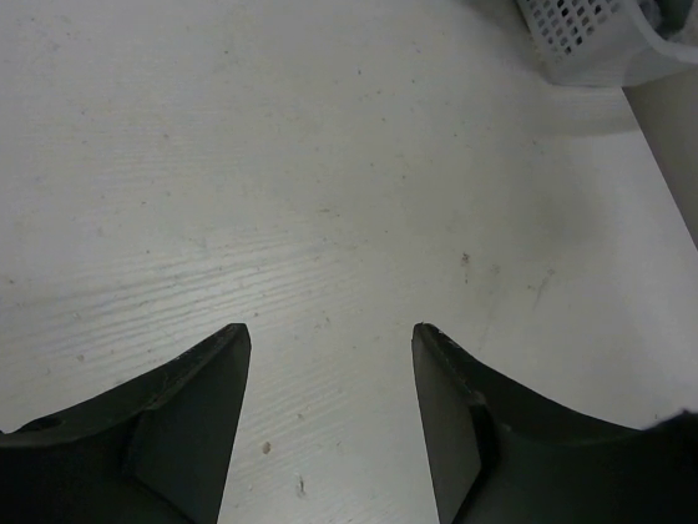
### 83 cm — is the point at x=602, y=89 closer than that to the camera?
Yes.

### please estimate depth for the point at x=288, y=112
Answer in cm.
The camera is 31.9 cm from the point at x=288, y=112.

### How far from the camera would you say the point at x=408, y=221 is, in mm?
Roughly 344 mm.

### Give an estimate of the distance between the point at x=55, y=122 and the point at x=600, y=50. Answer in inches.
I'd say 17.6 in.

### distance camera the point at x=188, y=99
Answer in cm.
The depth is 28.4 cm.

